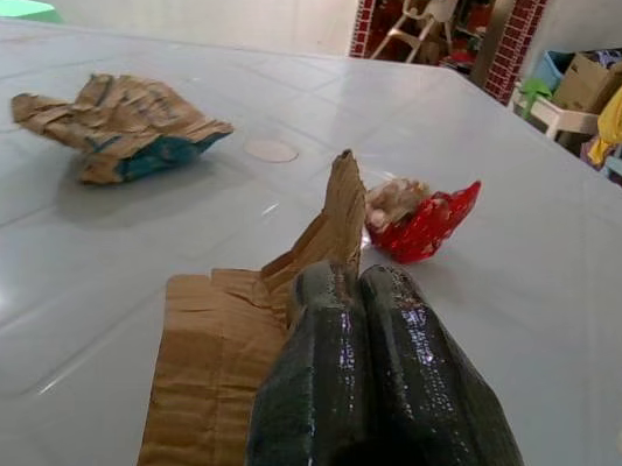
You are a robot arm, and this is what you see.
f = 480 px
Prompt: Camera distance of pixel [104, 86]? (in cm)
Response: About 38.5 cm from the camera.

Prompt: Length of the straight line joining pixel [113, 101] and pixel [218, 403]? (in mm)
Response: roughly 315 mm

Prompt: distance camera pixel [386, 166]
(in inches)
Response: Estimated at 17.6 in.

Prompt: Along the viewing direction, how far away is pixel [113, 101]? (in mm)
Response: Estimated at 365 mm.

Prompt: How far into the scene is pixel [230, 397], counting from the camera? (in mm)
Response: Approximately 116 mm.

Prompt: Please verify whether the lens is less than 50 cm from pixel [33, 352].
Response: Yes.

